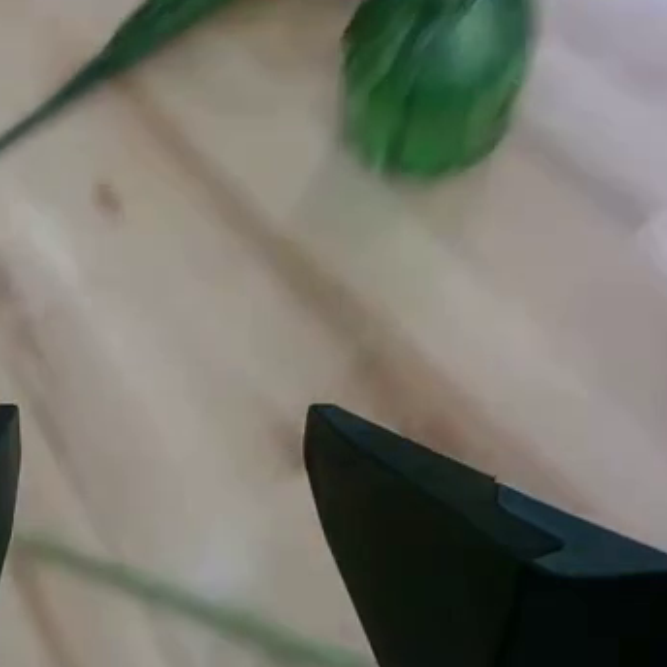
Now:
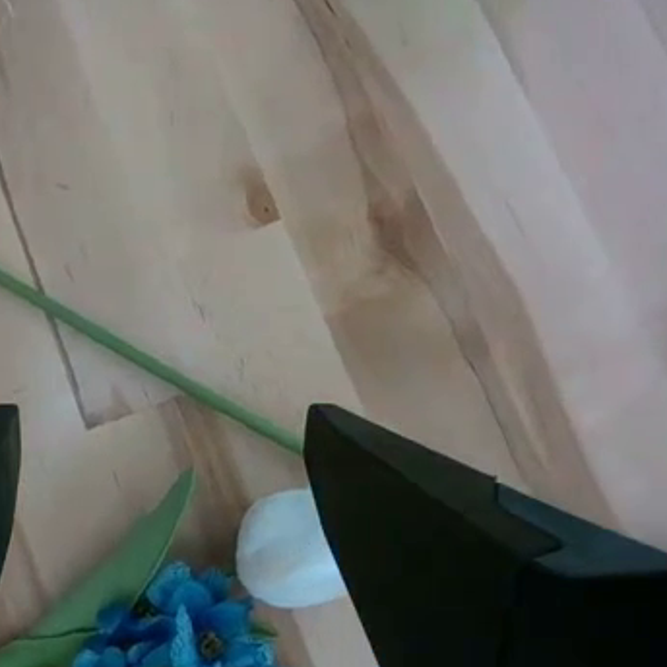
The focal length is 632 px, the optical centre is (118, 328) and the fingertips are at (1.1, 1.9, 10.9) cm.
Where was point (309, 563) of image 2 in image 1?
out of view
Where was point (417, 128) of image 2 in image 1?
[416, 351]
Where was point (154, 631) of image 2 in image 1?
out of view
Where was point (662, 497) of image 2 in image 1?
out of view
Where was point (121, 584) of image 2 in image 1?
out of view
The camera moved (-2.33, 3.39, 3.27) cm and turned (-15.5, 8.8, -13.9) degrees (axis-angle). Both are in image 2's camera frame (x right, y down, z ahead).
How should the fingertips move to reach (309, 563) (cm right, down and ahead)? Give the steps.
In image 1: out of view, so can't triangulate
Depth ≈ 17.4 cm
Right of the camera = (x - centre x) · depth / focal length = (309 - 118) · 17.4 / 632 = 5.3 cm
Down from the camera = (y - centre y) · depth / focal length = (563 - 328) · 17.4 / 632 = 6.5 cm
From the fingertips = (right, down, depth) - fingertips = (5.3, 6.5, 17.4) - (1.1, 1.9, 10.9) = (4.2, 4.6, 6.5) cm
Would closing now pinch that exact spot? no
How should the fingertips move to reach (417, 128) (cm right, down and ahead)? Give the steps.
In image 1: (416, 351)
Lens distortion: small
With the camera's turn undone = (416, 351) rotated by (15.5, -8.8, 13.9) degrees = (315, 240)
Parallax in y = 240 - 128 = 112 px
Pixels from centre = 240 - 328 = -88 px
Depth = (focal length · move down - pixels from centre · move ahead) / parallax = (632 · 3.39 - (-88) · 3.27) / 112 = (2142.48 - (-287.76)) / 112 = 2430.24 / 112 = 21.7 cm
Right of the camera = (x - centre x) · depth / focal length = (417 - 118) · 21.7 / 632 = 10.3 cm
Down from the camera = (y - centre y) · depth / focal length = (128 - 328) · 21.7 / 632 = -6.9 cm
From the fingertips = (right, down, depth) - fingertips = (10.3, -6.9, 21.7) - (1.1, 1.9, 10.9) = (9.2, -8.8, 10.8) cm
Would closing now pinch that exact spot? no
